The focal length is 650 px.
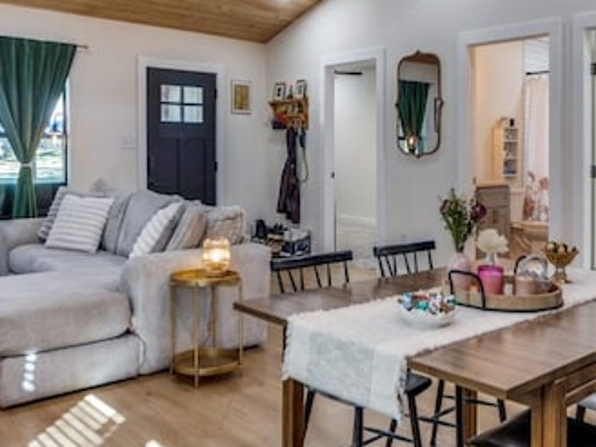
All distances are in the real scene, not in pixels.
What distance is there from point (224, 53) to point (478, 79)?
276 centimetres

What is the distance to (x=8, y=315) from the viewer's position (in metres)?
3.18

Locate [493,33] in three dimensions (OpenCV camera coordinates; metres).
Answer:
(1.54, -1.50, 4.92)

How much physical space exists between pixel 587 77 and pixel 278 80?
3.62 m

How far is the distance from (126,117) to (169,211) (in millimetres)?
2743

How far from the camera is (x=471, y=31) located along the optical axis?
507 centimetres

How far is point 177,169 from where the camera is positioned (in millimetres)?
6820

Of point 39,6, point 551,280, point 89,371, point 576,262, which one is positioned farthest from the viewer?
point 39,6

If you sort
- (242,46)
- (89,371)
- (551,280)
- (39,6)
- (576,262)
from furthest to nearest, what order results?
1. (242,46)
2. (39,6)
3. (576,262)
4. (89,371)
5. (551,280)

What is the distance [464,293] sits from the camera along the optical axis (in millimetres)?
2110

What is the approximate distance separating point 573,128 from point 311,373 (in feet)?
11.2

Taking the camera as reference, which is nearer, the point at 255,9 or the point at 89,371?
the point at 89,371

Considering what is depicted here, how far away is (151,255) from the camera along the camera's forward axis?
364 centimetres

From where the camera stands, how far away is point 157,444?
9.32 feet

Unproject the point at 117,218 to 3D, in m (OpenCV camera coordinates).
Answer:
(-1.32, -0.05, 4.89)

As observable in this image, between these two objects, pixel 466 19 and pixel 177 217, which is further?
pixel 466 19

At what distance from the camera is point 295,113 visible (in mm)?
6879

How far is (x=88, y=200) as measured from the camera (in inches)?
200

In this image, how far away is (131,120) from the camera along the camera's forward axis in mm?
6483

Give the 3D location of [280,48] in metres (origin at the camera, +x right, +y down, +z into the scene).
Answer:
(-0.19, -1.96, 7.10)

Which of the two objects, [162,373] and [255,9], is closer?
[162,373]

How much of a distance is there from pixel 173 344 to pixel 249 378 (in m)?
0.47

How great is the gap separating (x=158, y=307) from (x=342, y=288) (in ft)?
5.03
